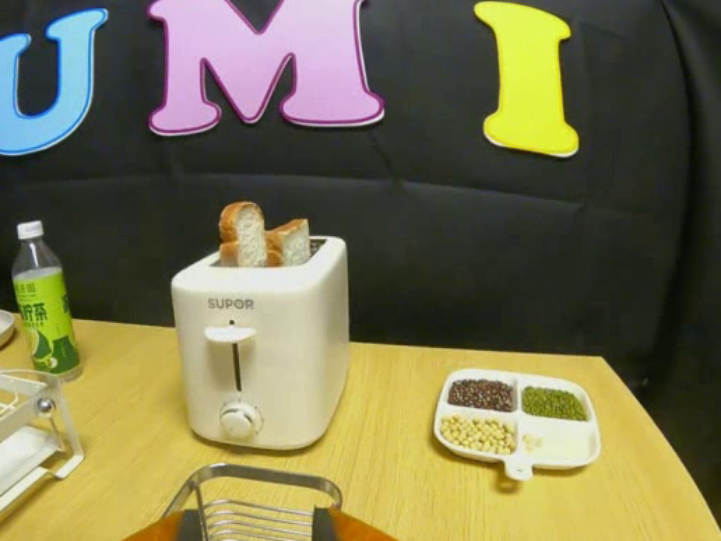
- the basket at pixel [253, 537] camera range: 23.9 centimetres
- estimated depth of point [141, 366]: 49.2 centimetres
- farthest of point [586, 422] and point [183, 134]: point [183, 134]
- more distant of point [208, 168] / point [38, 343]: point [208, 168]
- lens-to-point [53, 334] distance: 41.8 centimetres
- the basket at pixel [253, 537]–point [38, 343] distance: 35.5 centimetres
